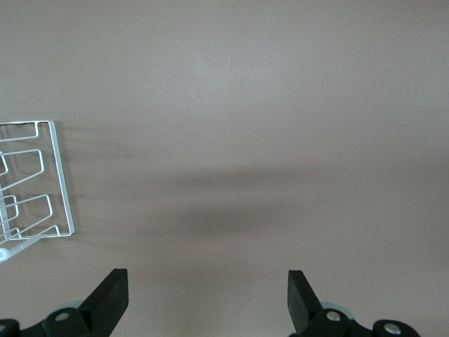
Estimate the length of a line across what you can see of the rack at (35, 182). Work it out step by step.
True size ≈ 23.4 cm
Edge pixels: (37, 121), (37, 240)
Apparent size = 240 − 121 = 119 px
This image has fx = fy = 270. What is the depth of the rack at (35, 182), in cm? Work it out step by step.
Distance = focal length × true size ÷ apparent size = 270 × 23.4 ÷ 119 = 53.1 cm
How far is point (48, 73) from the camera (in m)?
0.487
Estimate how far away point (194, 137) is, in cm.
50.7
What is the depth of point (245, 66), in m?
0.481
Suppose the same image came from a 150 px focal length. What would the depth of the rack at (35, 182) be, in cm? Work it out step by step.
Distance = focal length × true size ÷ apparent size = 150 × 23.4 ÷ 119 = 29.5 cm
